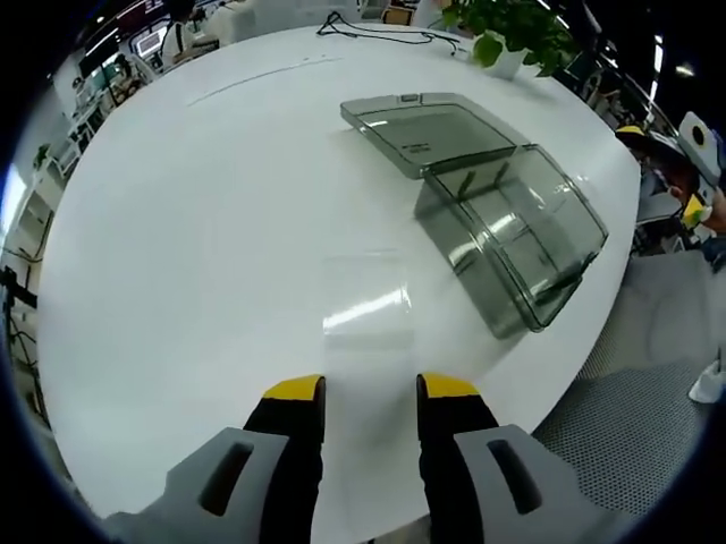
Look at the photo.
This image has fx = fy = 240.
Could you tell me how far apart point column 371, row 192 and point column 254, row 336 really are? -> 13.1 cm
From the camera's point of view, which is nearer: point column 210, row 375 or point column 511, row 354? -> point column 210, row 375
Can you measure point column 511, row 354 to point column 452, row 314? -> 5.4 cm
I need to know: is point column 377, row 241 over 30 cm from the camera? -> no
Please tell me the depth of point column 452, row 314 as seen from the camera. -> 14.4 cm
Estimate the depth separation of point column 371, row 192 relative to point column 254, row 336. -> 4.9 cm
How far is point column 339, row 397 from where the picture was taken? -> 11.9 cm
